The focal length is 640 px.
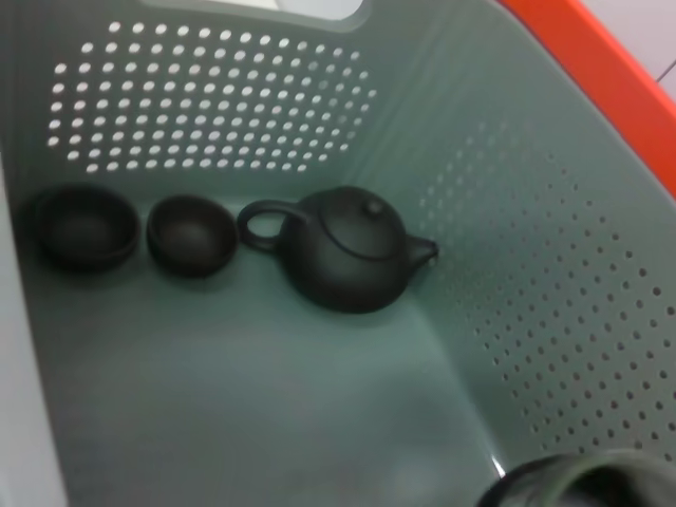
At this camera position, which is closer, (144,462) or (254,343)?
(144,462)

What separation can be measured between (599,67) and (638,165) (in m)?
0.05

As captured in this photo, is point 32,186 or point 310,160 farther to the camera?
point 310,160

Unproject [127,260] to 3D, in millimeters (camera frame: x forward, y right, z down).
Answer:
(335, -113, 1)

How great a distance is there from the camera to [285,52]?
0.32m

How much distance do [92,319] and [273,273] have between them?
0.10 m

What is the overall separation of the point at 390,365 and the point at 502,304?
2.87 inches

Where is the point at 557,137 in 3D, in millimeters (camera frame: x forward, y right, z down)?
(303, 100, -56)

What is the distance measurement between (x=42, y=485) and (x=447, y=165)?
0.930 feet

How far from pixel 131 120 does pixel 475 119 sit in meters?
0.17

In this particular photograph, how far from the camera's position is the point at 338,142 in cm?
38.7

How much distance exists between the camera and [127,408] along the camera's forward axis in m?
0.29

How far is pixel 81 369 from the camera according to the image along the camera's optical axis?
0.29 meters

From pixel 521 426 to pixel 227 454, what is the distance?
0.16m

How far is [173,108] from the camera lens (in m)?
0.32

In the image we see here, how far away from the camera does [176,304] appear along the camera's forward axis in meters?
0.34

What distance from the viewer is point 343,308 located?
0.36 m

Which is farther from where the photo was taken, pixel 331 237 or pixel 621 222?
pixel 331 237

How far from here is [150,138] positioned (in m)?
0.33

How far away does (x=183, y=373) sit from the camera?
314mm

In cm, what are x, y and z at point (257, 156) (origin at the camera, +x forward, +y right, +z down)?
(37.1, -5.0, -5.8)
